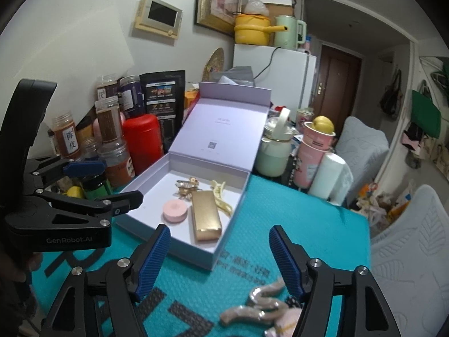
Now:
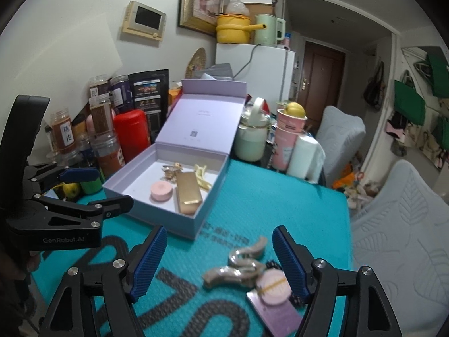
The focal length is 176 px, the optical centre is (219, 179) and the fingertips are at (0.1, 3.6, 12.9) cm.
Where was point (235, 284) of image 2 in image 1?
[253, 320]
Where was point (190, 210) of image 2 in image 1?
[206, 236]
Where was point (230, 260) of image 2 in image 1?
[250, 298]
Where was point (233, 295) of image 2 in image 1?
[250, 331]
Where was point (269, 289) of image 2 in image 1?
[289, 329]
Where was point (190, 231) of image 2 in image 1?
[207, 261]
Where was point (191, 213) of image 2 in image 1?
[208, 239]
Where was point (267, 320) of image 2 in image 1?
out of view
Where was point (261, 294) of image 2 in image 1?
[279, 333]
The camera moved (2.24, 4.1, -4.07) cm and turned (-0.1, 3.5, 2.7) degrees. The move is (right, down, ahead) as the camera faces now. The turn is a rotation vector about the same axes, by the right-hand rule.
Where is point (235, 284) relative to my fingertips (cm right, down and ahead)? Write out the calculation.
Same point in image 1: (253, 320)
Lens distortion: too large to triangulate
Estimated depth ~ 23.5 cm
Right of the camera ~ 2.4 cm
Down from the camera ~ 16.1 cm
From the fingertips = (right, down, depth) - fingertips = (2.4, 16.1, 23.5) - (0.1, 3.6, 12.9) = (2.3, 12.5, 10.6) cm
Would the fingertips close on that exact spot? no
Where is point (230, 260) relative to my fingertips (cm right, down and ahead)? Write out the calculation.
Same point in image 1: (250, 298)
Lens distortion: too large to triangulate
Estimated depth ~ 23.8 cm
Right of the camera ~ 1.6 cm
Down from the camera ~ 11.9 cm
From the fingertips = (right, down, depth) - fingertips = (1.6, 11.9, 23.8) - (0.1, 3.6, 12.9) = (1.5, 8.3, 10.9) cm
Would the fingertips close on that exact spot? no
